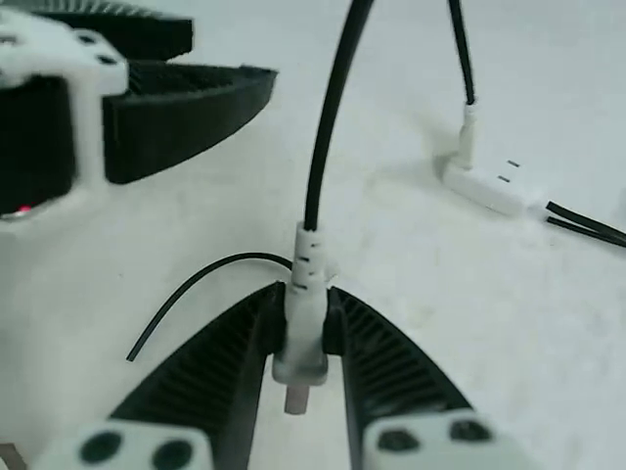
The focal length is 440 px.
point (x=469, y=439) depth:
7.4 centimeters
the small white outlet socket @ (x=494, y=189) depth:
25.6 centimeters
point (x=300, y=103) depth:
30.1 centimeters
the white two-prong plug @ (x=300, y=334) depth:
12.5 centimeters
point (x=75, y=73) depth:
9.6 centimeters
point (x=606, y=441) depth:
20.2 centimeters
